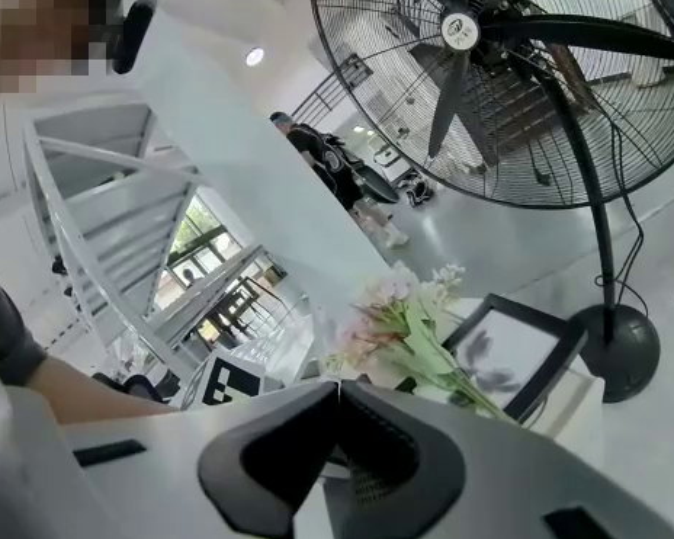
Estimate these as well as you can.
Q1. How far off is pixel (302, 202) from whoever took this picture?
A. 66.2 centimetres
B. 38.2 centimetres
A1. A.

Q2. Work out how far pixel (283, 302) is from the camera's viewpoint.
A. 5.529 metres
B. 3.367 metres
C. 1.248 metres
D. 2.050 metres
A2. B.

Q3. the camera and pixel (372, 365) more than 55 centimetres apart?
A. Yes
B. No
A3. B.

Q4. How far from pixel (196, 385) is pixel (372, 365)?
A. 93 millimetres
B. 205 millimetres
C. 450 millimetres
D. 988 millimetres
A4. B.

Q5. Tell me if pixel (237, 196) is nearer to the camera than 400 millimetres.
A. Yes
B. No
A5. B.

